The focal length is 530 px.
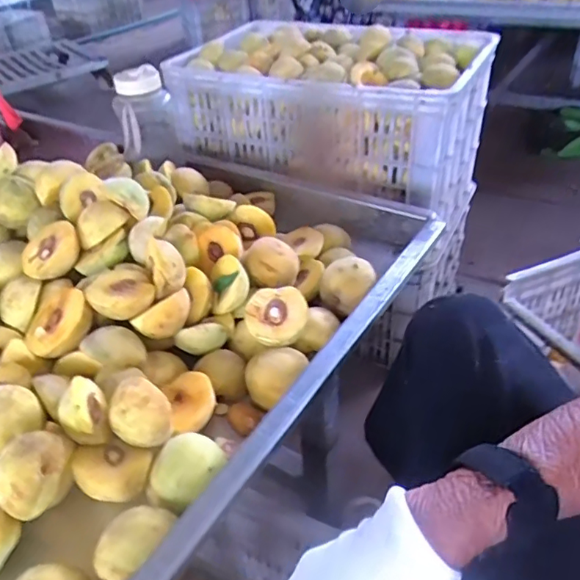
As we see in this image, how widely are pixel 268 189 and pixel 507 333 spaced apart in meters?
0.48

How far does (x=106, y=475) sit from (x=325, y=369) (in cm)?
20.5

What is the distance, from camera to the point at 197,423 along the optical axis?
1.579 ft

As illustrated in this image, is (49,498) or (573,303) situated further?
(573,303)

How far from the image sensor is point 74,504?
1.529ft

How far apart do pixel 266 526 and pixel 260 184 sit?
1.619 feet

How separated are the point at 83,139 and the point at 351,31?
53.3cm

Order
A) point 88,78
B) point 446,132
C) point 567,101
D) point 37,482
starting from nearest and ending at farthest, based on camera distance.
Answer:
1. point 37,482
2. point 446,132
3. point 567,101
4. point 88,78

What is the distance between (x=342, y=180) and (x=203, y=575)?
2.131 feet

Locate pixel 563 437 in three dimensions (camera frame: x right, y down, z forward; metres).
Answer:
(0.160, 0.086, 0.311)

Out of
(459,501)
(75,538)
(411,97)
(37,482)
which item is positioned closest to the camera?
(459,501)

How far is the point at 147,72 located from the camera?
2.416 feet

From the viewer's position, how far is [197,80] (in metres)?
0.88

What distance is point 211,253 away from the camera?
2.011ft

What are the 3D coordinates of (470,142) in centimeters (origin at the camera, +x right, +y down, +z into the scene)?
(34.7, -28.2, 101.9)

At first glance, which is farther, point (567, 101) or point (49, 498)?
point (567, 101)

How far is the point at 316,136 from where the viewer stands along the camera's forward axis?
0.86 metres

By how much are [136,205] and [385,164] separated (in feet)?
1.33

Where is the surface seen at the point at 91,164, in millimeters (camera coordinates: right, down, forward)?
(-340, -216, 911)

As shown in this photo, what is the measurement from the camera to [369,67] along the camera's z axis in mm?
821

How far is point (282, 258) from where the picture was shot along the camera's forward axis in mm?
597

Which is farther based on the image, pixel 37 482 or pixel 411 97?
pixel 411 97

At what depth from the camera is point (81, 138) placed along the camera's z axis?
101.5 cm
